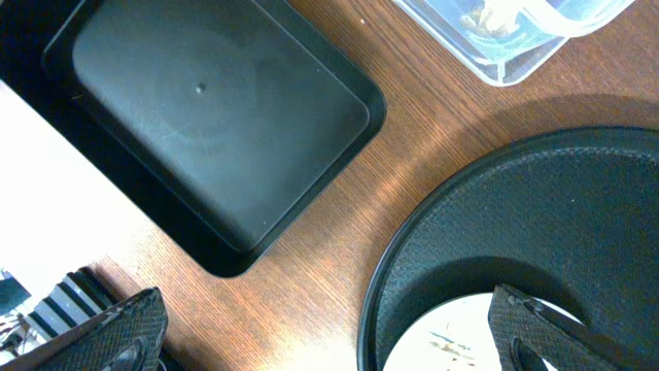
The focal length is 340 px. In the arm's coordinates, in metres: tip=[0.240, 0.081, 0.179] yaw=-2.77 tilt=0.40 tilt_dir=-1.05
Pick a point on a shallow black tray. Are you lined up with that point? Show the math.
Shallow black tray: at (539, 223)
Spot straight below the gripper: (343, 211)
Offset right in the picture ≈ 0.161 m
Offset up in the picture ≈ -0.007 m
Picture right, in the arm's axes = (cos(yaw), sin(yaw)) = (cos(-2.77), sin(-2.77)) = (-0.932, -0.363)
Picture up, in the arm's axes = (-sin(yaw), cos(yaw)) = (0.363, -0.932)
Move = offset right × picture right + offset up × picture up = 0.161 × (-0.932, -0.363) + (-0.007) × (0.363, -0.932) = (-0.153, -0.052) m
Target = tip + move = (0.240, 0.081) + (-0.153, -0.052) = (0.087, 0.029) m
Distance to move = √((-0.153)² + (-0.052)²) = 0.162 m
Lined up (within 0.02 m)? 0.162 ≥ 0.02, so no
